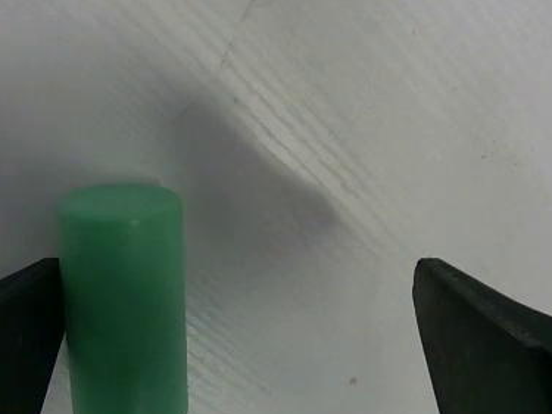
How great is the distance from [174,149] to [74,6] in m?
0.041

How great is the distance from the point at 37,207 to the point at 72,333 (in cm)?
3.2

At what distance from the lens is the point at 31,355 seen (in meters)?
0.127

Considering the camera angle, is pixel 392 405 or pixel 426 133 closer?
pixel 426 133

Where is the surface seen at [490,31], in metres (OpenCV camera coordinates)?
(0.063, -0.052, 0.169)

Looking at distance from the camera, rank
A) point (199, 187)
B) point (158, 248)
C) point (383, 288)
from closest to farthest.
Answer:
1. point (158, 248)
2. point (199, 187)
3. point (383, 288)

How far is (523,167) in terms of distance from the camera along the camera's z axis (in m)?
0.186

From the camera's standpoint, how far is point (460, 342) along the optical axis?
0.116 m

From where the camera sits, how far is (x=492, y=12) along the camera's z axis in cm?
16.7

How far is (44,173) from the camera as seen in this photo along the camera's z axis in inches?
5.42

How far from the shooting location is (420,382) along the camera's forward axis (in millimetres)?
196

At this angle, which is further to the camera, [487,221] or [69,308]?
[487,221]

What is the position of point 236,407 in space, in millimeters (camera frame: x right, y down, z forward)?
(-12, 61, 174)

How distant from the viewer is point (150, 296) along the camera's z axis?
0.428ft

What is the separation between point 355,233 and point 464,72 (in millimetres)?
57

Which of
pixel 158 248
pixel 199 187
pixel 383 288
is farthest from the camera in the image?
pixel 383 288

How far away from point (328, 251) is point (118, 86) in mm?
75

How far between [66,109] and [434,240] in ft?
0.378

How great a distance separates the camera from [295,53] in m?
0.151

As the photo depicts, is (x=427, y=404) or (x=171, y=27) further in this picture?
(x=427, y=404)

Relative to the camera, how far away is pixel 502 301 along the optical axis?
0.358 ft

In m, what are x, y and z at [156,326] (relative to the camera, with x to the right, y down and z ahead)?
(-0.028, 0.028, 0.133)
